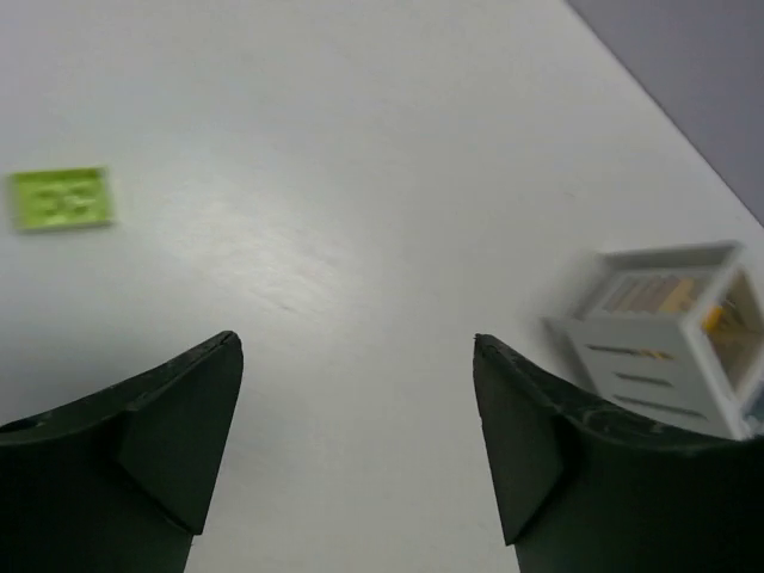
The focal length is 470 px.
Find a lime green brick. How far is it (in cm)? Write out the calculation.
Position in the image: (51, 199)
Opposite edges: (58, 170), (64, 227)
Apparent span = √((64 - 58)² + (227 - 170)²) = 57 px
Real span ≈ 3.3 cm
Distance from the camera = focal length · real span / apparent span = 470 · 3.3 / 57 = 27.2 cm
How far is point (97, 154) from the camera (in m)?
0.286
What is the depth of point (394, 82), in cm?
37.7
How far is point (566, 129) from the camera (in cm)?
46.1
